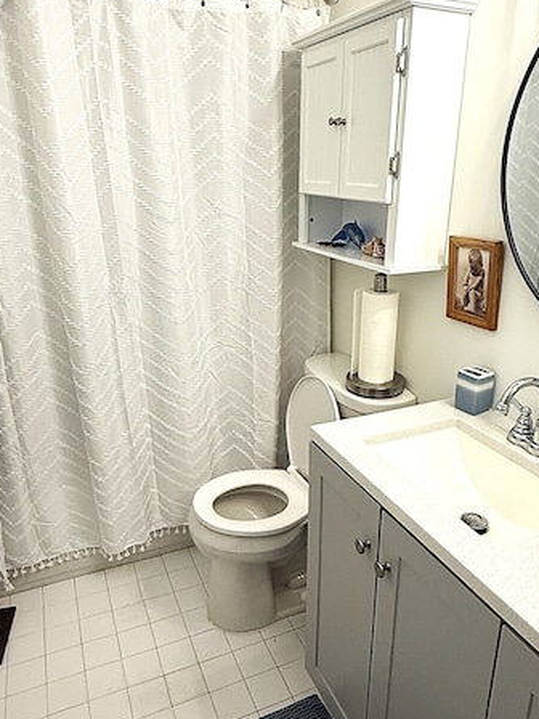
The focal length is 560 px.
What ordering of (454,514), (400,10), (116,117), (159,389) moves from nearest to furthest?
1. (454,514)
2. (400,10)
3. (116,117)
4. (159,389)

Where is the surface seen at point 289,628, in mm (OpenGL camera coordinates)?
(70, -933, -1956)

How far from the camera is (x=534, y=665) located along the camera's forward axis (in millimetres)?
816

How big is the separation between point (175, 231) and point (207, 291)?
9.7 inches

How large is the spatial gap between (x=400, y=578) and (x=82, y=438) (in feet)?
4.27

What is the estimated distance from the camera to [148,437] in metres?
2.08

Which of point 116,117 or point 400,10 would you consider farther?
point 116,117

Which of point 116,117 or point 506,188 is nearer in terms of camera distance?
point 506,188

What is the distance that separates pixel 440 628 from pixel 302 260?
1414 millimetres

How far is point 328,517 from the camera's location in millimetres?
1399

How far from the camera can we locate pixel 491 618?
89cm

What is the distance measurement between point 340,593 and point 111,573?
119 cm

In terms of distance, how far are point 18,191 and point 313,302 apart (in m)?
1.09

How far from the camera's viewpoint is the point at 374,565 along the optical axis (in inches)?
47.9

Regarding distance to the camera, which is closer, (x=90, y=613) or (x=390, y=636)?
(x=390, y=636)

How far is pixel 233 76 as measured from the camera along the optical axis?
1840 mm

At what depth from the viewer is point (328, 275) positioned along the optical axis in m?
2.17

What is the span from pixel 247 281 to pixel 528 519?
1227mm

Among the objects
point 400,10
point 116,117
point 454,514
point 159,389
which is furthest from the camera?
point 159,389

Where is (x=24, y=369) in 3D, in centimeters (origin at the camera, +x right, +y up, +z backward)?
(-81, -3, -186)

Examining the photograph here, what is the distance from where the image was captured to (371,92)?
1463mm

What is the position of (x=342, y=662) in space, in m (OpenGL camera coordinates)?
(0.19, -0.77, -1.44)

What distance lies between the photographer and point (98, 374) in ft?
6.27
